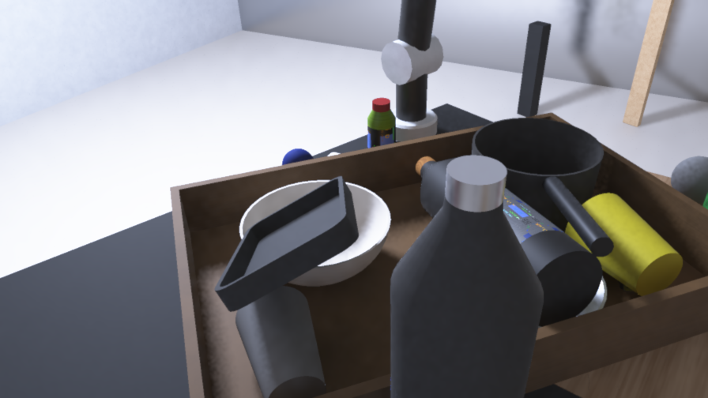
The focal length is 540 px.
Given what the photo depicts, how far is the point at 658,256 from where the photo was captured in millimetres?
568

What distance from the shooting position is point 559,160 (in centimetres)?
81.3

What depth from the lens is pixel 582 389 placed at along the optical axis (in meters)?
0.53

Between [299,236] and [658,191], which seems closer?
[299,236]

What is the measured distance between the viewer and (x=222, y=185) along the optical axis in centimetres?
74.2

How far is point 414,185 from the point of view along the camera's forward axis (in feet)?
2.77

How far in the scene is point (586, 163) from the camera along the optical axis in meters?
0.77

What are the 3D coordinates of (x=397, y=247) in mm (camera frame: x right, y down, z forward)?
(58, 64, 716)

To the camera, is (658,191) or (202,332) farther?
(658,191)

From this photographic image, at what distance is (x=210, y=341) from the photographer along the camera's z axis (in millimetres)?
592

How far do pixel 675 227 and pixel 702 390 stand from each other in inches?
8.81

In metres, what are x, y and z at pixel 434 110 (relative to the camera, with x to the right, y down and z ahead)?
(0.160, -0.176, 1.080)

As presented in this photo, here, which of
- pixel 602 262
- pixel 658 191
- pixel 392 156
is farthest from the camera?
pixel 392 156

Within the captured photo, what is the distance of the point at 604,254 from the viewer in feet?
1.71

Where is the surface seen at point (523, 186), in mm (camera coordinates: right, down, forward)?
(214, -15, 684)

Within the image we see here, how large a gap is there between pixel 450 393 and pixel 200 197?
519mm

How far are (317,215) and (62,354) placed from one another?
1.035 feet

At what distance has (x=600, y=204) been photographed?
633 millimetres

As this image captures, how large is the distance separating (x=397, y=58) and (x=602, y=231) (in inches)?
19.20

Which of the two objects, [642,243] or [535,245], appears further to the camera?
[642,243]

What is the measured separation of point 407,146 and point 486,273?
541mm

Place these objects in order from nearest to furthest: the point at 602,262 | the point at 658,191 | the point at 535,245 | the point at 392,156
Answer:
the point at 535,245 → the point at 602,262 → the point at 658,191 → the point at 392,156

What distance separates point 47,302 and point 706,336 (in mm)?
751
